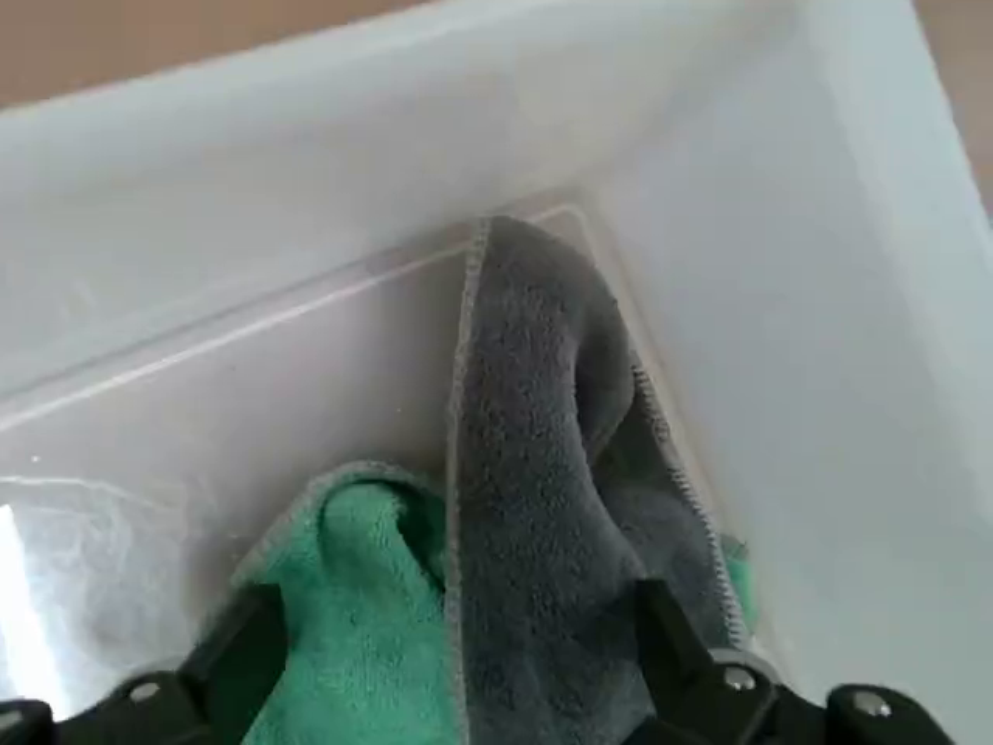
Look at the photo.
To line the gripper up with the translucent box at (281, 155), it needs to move 2.5 cm to the left.
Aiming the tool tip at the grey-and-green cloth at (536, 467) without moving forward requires 1.7 cm to the right and 3.4 cm up.
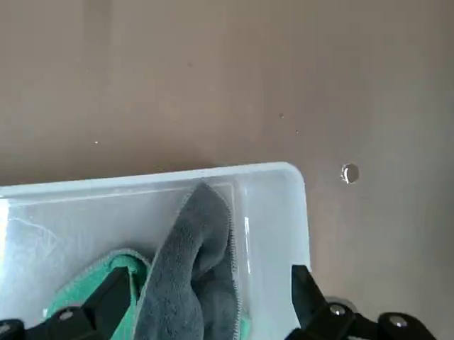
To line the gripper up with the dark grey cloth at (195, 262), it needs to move 1.7 cm to the left.
